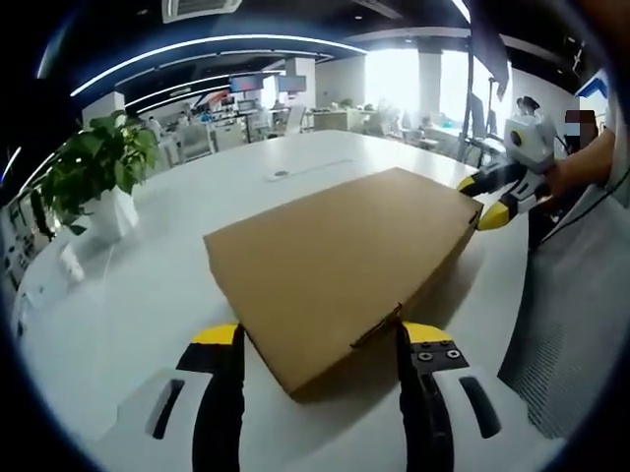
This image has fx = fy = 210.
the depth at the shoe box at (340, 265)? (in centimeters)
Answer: Depth: 13.3 cm.
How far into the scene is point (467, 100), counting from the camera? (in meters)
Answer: Close to 0.706 m.
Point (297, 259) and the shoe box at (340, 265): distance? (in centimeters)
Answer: About 2.9 cm apart.
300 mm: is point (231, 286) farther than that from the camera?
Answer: No.
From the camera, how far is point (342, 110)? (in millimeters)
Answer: I'd estimate 3444 mm.
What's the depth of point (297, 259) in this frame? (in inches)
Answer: About 5.5 in from the camera.
